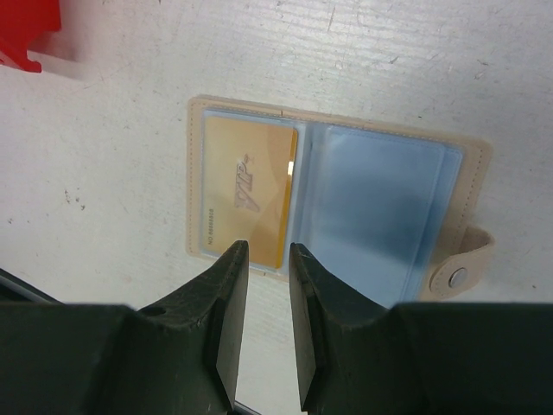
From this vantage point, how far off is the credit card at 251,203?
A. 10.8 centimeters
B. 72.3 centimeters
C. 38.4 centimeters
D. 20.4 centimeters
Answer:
D.
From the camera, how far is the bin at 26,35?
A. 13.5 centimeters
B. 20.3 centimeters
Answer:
B.
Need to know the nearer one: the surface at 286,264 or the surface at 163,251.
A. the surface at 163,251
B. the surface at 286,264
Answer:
B.
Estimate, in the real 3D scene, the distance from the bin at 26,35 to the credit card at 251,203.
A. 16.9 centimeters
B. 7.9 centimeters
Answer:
A.
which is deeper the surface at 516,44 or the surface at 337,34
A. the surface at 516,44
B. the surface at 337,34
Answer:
B.
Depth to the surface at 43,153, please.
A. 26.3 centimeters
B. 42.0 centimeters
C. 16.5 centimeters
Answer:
A.
